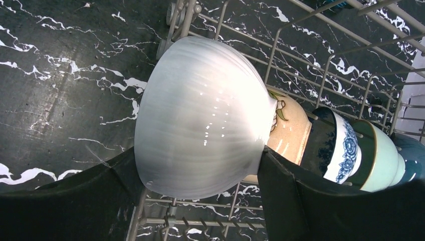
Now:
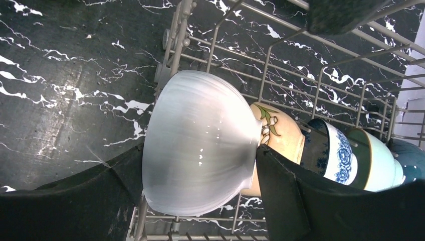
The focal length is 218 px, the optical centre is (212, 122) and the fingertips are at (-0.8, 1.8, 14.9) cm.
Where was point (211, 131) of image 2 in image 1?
[220, 106]
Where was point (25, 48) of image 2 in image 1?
[16, 12]
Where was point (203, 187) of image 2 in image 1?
[204, 171]
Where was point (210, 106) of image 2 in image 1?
[219, 76]
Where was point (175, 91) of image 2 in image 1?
[178, 56]
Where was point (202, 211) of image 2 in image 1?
[201, 195]
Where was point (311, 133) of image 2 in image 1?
[316, 122]
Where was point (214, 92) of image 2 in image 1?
[224, 62]
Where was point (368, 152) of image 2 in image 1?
[372, 144]
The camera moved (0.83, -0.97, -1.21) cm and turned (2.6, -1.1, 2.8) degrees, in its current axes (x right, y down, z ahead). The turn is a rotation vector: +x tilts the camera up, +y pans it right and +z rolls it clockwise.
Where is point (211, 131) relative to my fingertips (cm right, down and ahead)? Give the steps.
Match in image 1: (220, 106)
Lens distortion: small
Corrected for the turn = (220, 106) rotated by (-2.6, 1.1, -2.8) degrees = (224, 115)
Parallax in y = 115 − 131 = -16 px
Pixels from centre = 115 − 122 = -7 px
Depth = (focal length × move down − pixels from centre × move ahead) / parallax = (218 × (-0.97) − (-7) × (-1.21)) / (-16) = (-211.46 − 8.47) / (-16) = -219.93 / (-16) = 13.7 cm
Right of the camera = (x − centre x) × depth / focal length = (211 − 212) × 13.7 / 218 = -0.1 cm
Down from the camera = (y − centre y) × depth / focal length = (131 − 122) × 13.7 / 218 = 0.6 cm
From the fingertips = (right, down, depth) − fingertips = (-0.1, 0.6, 13.7) − (-0.8, 1.8, 14.9) = (0.7, -1.2, -1.2) cm
Between the fingers? maybe
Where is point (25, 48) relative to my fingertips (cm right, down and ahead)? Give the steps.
Match in image 1: (16, 12)
Lens distortion: small
Corrected for the turn = (16, 12) rotated by (-2.6, 1.1, -2.8) degrees = (23, 35)
Parallax in y = 35 − 48 = -13 px
Pixels from centre = 35 − 122 = -87 px
Depth = (focal length × move down − pixels from centre × move ahead) / parallax = (218 × (-0.97) − (-87) × (-1.21)) / (-13) = (-211.46 − 105.27) / (-13) = -316.73 / (-13) = 24.4 cm
Right of the camera ≈ -21.3 cm
Down from the camera ≈ -8.4 cm
From the fingertips = (right, down, depth) − fingertips = (-21.3, -8.4, 24.4) − (-0.8, 1.8, 14.9) = (-20.5, -10.2, 9.5) cm
Between the fingers? no
